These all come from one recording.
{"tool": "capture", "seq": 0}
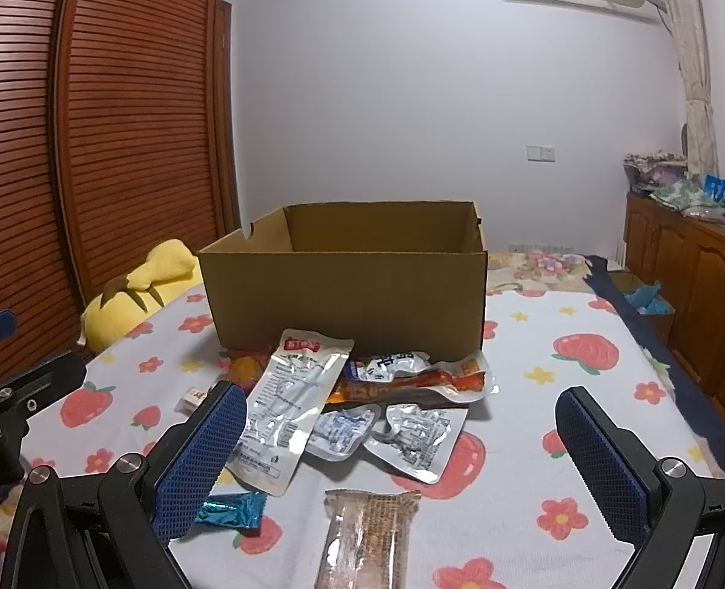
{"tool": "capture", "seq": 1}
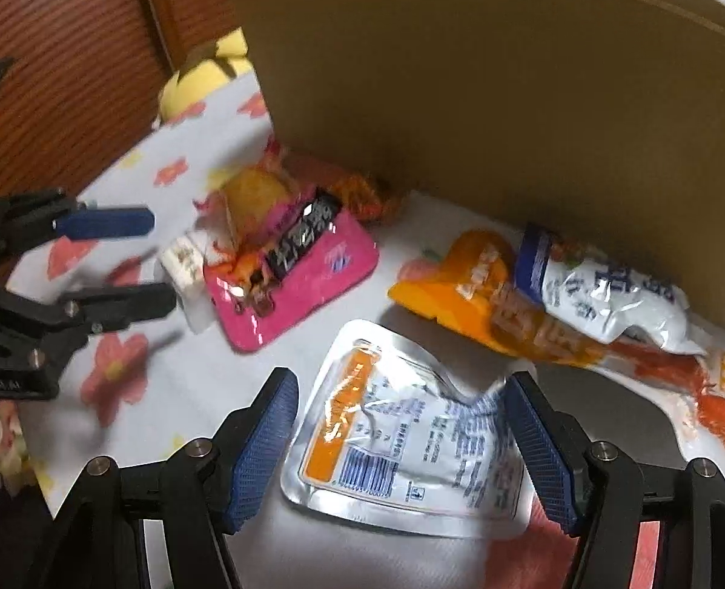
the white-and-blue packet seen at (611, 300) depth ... 10.8 centimetres
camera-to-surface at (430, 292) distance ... 14.3 centimetres
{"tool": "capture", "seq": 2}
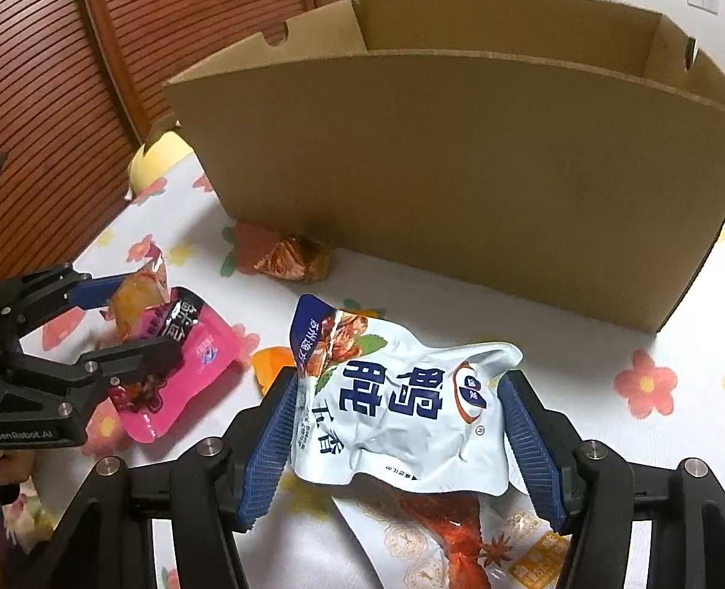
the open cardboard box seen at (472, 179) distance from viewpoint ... 13.7 centimetres
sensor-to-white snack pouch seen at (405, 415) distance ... 10.3 centimetres
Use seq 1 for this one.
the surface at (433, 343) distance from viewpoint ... 14.7 centimetres
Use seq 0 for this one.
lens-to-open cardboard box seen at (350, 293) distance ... 36.1 centimetres
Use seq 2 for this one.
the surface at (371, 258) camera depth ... 22.2 centimetres
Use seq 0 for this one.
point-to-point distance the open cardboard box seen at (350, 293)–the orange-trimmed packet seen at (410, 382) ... 10.3 centimetres
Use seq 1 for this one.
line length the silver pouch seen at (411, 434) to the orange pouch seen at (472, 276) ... 6.9 centimetres
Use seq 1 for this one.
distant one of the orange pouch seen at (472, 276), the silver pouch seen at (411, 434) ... the orange pouch
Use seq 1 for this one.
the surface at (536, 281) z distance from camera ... 11.8 centimetres
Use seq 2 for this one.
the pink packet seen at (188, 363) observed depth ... 17.2 centimetres
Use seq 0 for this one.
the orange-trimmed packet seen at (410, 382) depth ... 32.2 centimetres
